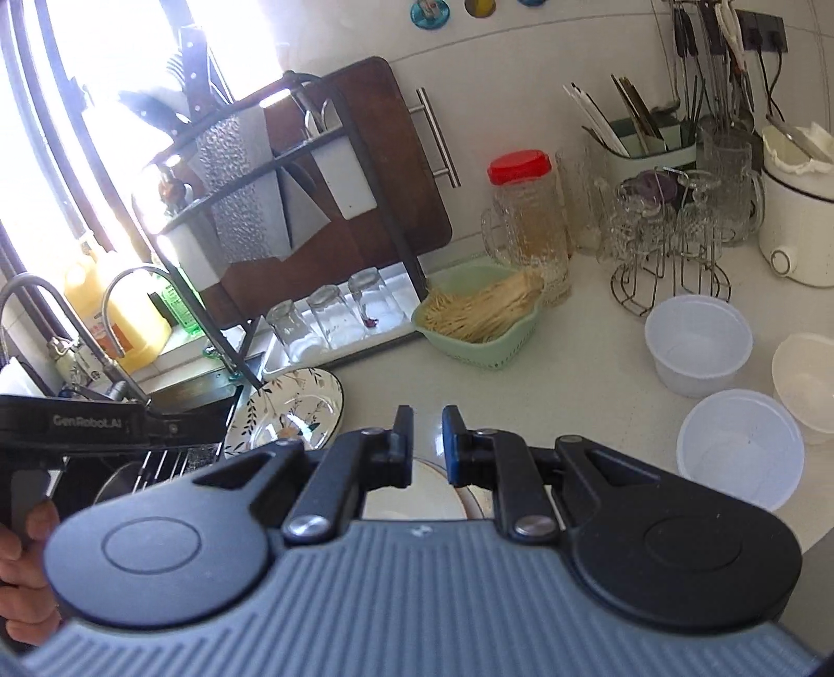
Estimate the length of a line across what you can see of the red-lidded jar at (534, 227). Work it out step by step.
True size: about 10.9 cm
Endpoints: (483, 233), (566, 224)
Size in pixels = sqrt((566 - 483)^2 + (233 - 224)^2) = 83 px
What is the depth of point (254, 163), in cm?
37.9
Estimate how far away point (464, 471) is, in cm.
9.3
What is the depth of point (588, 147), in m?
0.505
